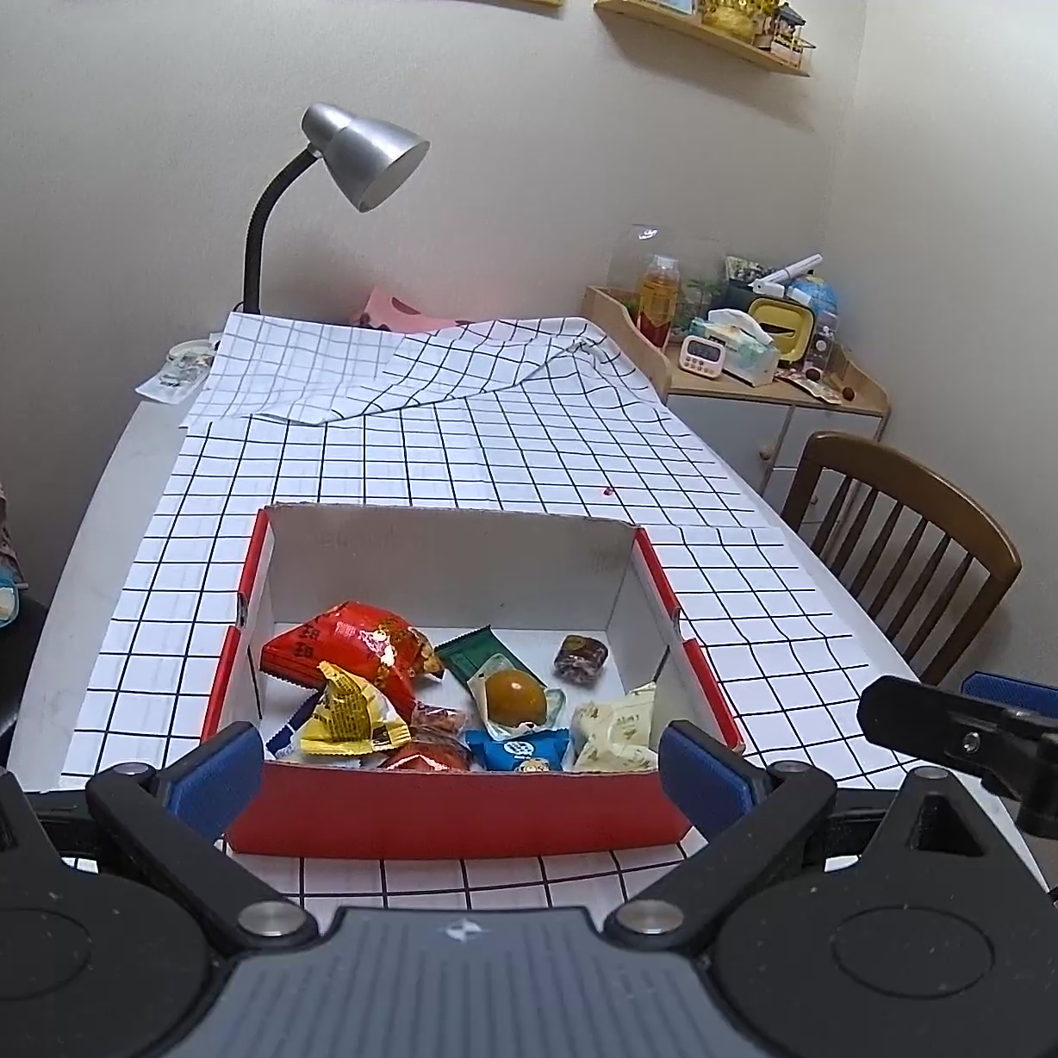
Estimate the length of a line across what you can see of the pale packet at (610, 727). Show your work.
True size ≈ 5.2 cm
Endpoints: (572, 728), (652, 727)
Apparent size = sqrt((652 - 572)^2 + (728 - 727)^2) = 80 px
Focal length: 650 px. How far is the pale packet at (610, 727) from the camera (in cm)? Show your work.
Distance = focal length * true size / apparent size = 650 * 5.2 / 80 = 42.2 cm
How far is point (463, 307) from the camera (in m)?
1.16
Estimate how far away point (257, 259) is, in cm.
87.0
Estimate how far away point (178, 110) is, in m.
0.80
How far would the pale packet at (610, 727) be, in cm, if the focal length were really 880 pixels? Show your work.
Distance = focal length * true size / apparent size = 880 * 5.2 / 80 = 57.2 cm
